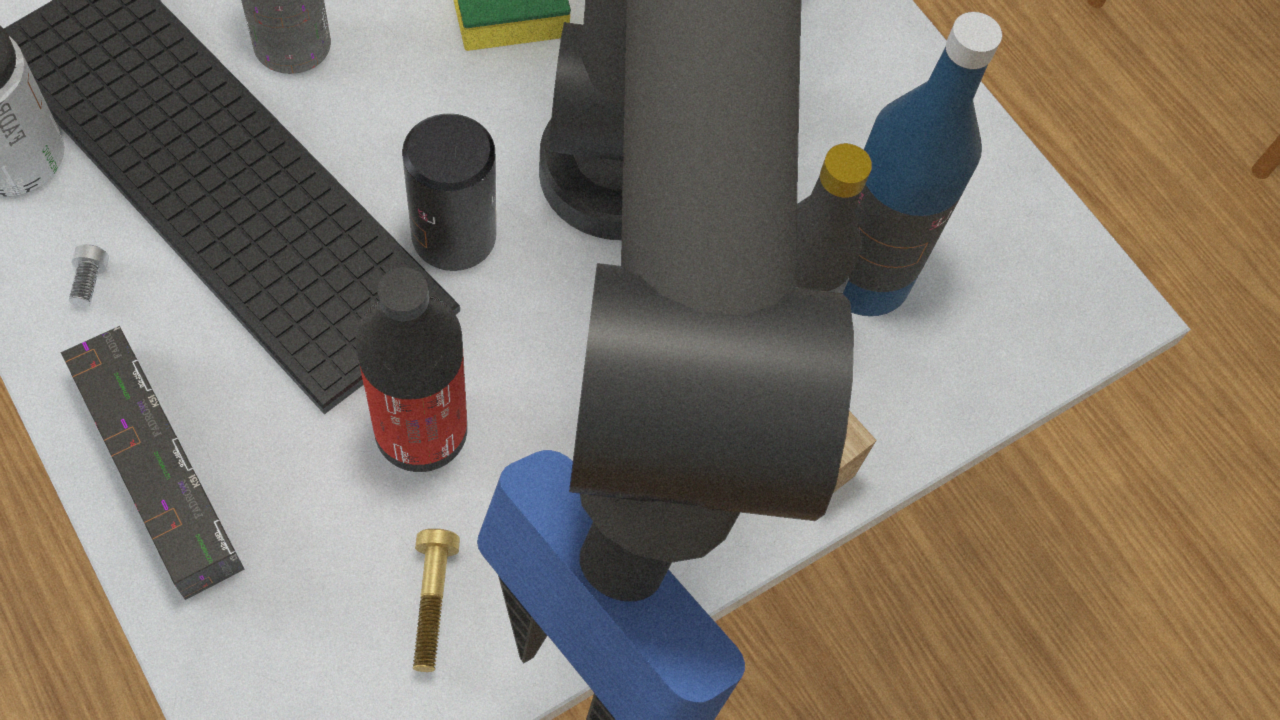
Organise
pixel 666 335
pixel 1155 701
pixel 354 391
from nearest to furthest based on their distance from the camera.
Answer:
pixel 666 335 < pixel 354 391 < pixel 1155 701

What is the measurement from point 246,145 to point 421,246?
0.168 m

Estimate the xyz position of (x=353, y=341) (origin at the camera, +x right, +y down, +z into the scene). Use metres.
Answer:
(-0.212, -0.014, 1.056)

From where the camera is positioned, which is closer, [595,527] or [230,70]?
[595,527]

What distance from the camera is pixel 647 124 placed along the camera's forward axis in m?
0.577

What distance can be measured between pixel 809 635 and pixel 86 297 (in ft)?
3.433

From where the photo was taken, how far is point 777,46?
0.574m

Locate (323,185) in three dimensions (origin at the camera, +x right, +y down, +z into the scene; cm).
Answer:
(-24.6, -13.6, 110.9)

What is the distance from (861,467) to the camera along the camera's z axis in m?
1.062

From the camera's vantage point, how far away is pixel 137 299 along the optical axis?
107.1cm

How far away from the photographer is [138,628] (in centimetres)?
96.4

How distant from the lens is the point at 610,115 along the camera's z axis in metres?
1.019

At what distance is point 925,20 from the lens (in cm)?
125.5

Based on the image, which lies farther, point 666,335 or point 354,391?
point 354,391

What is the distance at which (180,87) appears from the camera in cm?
114.0

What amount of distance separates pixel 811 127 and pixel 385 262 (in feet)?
1.230

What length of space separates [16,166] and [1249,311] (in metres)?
1.679

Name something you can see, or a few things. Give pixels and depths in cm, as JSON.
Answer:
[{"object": "bottle", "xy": [919, 169], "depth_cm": 94.5}, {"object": "bolt", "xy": [432, 592], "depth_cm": 96.9}]
